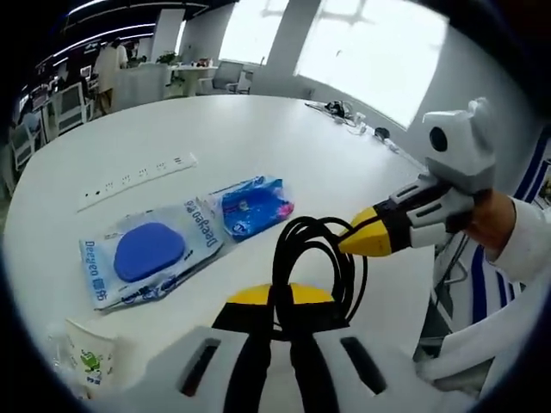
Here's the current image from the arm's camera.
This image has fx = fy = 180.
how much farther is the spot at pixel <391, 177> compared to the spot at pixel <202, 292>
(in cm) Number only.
45.4
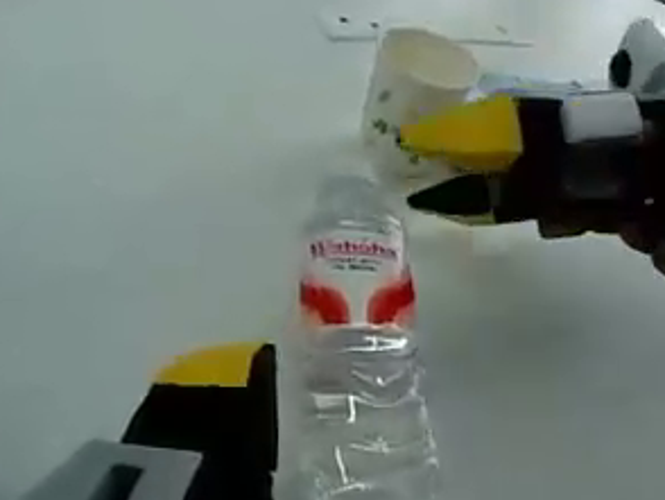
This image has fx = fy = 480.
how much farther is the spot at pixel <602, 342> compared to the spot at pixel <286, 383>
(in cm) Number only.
3.5
